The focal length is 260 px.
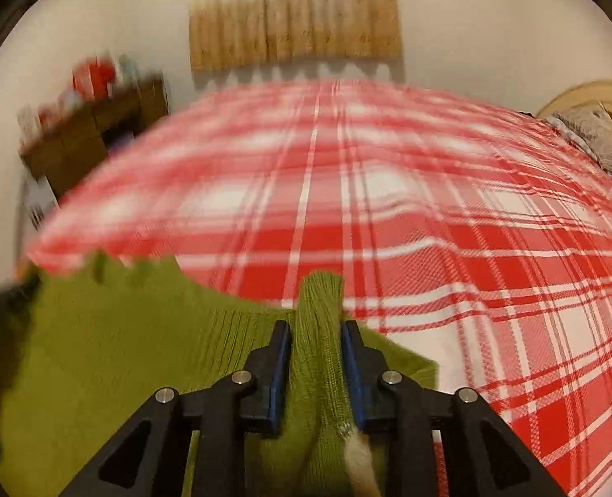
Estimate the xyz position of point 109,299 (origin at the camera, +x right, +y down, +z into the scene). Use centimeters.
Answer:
(-14.5, 3.5, 14.5)

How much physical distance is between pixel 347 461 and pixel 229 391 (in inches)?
2.22

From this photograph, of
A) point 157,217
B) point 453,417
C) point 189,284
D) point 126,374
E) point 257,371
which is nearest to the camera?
point 453,417

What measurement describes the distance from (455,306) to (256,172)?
0.757 feet

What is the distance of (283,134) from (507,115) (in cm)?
85.5

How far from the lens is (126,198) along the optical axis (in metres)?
0.263

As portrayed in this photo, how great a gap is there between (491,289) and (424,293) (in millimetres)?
54

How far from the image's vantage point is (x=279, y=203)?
0.713 feet

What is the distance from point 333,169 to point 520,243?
0.651ft

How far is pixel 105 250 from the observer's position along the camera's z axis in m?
0.191

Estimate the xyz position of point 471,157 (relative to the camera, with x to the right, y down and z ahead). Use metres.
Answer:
(0.231, -0.132, 0.287)

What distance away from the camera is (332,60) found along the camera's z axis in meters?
1.357

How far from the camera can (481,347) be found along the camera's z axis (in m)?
0.107

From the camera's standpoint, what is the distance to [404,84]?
1389mm

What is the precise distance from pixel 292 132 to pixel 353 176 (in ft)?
0.555

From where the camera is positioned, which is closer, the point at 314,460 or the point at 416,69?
the point at 314,460

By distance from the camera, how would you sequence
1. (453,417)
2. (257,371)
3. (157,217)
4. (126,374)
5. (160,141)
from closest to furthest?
1. (453,417)
2. (257,371)
3. (126,374)
4. (157,217)
5. (160,141)

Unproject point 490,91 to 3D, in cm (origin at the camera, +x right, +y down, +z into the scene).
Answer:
(131.9, -117.7, 121.9)

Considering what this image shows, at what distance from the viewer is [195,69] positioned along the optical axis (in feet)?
4.529

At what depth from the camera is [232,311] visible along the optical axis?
0.453 ft

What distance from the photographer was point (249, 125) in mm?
412

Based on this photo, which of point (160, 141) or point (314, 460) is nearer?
point (314, 460)

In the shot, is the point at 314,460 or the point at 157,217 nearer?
the point at 314,460
